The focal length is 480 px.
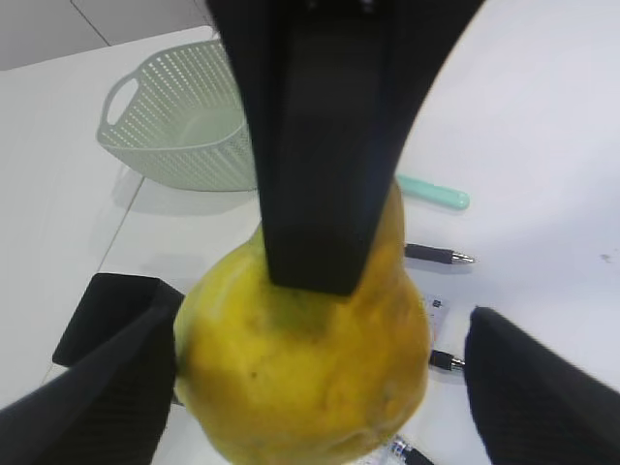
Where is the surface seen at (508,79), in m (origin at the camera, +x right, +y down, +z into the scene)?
(0.185, -0.128, 0.449)

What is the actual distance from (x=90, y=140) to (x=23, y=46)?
521mm

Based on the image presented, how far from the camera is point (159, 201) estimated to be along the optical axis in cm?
55.0

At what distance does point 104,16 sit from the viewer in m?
1.16

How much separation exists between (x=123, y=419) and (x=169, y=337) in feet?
0.08

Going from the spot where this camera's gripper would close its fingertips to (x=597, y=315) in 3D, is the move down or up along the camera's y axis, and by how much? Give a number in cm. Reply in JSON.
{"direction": "down", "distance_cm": 3.3}

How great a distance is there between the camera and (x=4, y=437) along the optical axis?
0.07 m

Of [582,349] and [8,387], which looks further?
[8,387]

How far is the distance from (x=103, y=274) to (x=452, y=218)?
28.3cm

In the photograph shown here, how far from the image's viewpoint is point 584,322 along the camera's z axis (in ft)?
1.04

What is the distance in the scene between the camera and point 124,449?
93 millimetres

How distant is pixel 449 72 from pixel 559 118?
0.403ft

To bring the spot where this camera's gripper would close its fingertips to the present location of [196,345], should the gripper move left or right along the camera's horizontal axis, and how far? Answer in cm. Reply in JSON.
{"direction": "left", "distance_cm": 2.8}

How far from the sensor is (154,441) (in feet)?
0.35

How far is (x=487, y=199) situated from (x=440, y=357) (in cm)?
13.8

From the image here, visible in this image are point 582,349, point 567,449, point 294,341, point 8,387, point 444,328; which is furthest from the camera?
point 8,387

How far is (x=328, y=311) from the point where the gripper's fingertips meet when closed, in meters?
0.02

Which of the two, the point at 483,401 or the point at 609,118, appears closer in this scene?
the point at 483,401

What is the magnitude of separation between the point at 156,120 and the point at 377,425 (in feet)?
1.75

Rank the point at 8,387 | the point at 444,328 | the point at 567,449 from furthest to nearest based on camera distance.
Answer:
the point at 8,387 > the point at 444,328 > the point at 567,449

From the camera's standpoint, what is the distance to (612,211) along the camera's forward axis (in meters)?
0.35

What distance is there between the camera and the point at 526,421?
0.09m

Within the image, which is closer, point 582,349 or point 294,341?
point 294,341

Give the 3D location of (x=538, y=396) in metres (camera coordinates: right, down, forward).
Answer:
(0.040, 0.032, 0.085)

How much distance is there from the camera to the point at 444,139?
44.0cm

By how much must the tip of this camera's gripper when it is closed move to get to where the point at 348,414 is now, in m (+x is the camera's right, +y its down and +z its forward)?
(0.006, 0.009, -0.021)

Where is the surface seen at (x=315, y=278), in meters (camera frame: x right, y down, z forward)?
(0.001, 0.013, 0.097)
